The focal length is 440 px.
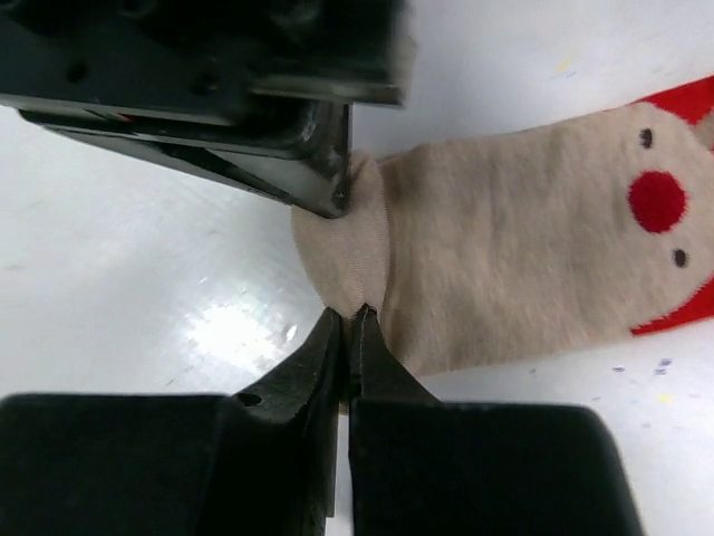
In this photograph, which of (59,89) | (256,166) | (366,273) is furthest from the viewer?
(366,273)

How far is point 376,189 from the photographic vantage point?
0.150 metres

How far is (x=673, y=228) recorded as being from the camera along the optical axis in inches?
5.89

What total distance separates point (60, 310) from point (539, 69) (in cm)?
20.0

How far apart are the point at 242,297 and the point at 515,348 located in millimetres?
99

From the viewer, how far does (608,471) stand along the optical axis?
1.21 inches

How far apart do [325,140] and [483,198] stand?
8.8 cm

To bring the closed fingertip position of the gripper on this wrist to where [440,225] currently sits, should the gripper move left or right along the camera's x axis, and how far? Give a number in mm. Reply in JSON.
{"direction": "right", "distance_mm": 31}

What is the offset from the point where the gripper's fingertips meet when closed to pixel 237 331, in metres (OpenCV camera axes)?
(-0.042, 0.005, 0.011)

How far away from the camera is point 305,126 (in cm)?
6.6

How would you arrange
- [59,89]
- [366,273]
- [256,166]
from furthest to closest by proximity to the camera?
[366,273] > [256,166] > [59,89]

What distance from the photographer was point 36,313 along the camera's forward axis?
0.529 feet

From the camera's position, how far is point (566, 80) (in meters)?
0.163

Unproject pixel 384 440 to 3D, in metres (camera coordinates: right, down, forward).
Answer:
(0.001, 0.013, 0.032)

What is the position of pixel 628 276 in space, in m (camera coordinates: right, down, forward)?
(0.090, 0.004, 0.150)

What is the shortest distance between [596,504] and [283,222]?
14.4 cm

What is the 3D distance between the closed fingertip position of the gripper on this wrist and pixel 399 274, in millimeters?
23

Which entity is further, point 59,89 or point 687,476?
point 687,476

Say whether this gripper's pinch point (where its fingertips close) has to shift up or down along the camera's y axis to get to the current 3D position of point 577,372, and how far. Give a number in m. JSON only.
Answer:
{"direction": "down", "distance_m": 0.020}

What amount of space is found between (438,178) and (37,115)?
11.4cm

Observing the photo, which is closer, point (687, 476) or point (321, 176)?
point (321, 176)

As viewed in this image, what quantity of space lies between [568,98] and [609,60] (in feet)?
0.071

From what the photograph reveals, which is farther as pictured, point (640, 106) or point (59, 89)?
point (640, 106)

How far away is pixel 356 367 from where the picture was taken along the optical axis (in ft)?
0.305

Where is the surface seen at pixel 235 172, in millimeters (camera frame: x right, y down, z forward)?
(-31, -22, 104)

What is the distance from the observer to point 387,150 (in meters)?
0.162

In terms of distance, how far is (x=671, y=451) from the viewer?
0.157 meters
